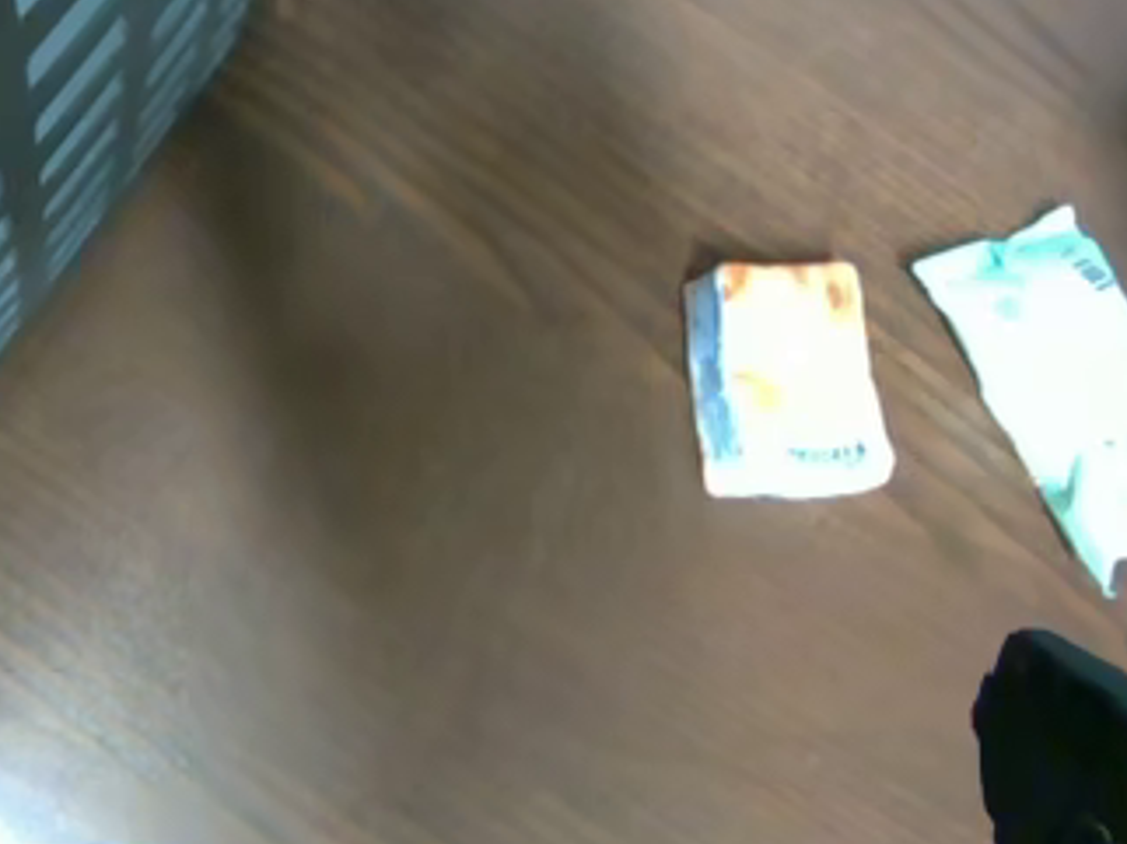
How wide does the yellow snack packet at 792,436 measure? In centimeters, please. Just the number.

5.7

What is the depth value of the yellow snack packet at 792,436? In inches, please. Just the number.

14.2

